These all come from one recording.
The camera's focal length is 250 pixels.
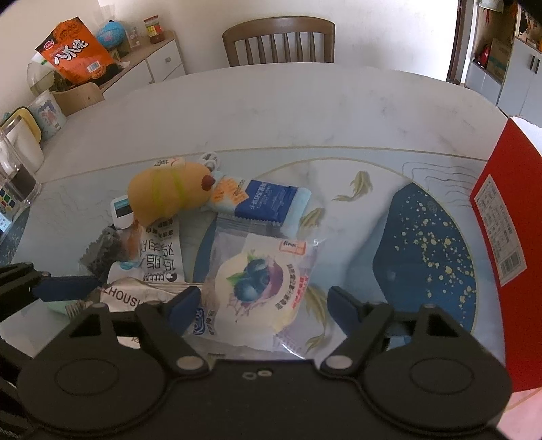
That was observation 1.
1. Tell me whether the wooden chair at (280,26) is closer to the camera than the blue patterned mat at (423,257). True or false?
false
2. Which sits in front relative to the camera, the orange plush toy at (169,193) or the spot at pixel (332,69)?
orange plush toy at (169,193)
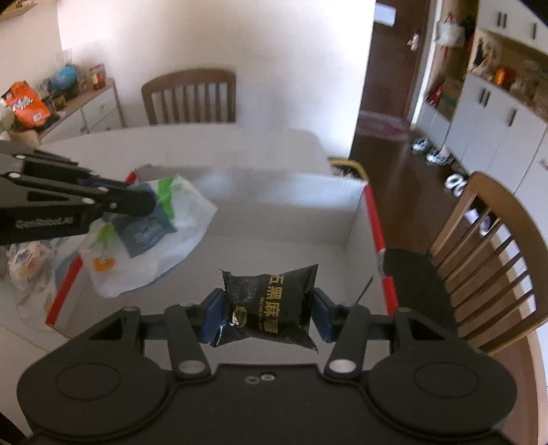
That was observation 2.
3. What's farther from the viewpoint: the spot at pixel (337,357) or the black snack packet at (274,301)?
black snack packet at (274,301)
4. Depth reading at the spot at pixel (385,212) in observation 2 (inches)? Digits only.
58.3
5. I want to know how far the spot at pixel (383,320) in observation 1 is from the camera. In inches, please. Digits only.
3.2
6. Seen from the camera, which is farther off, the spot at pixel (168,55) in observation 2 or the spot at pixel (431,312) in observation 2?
spot at pixel (168,55) in observation 2
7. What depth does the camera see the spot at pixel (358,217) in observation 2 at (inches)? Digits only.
10.7
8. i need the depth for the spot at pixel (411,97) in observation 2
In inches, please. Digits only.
87.3
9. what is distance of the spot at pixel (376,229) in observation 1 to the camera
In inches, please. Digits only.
7.8
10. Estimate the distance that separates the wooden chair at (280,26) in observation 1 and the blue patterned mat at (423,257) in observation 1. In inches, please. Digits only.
39.0
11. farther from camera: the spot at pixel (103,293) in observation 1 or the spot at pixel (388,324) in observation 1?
spot at pixel (103,293) in observation 1
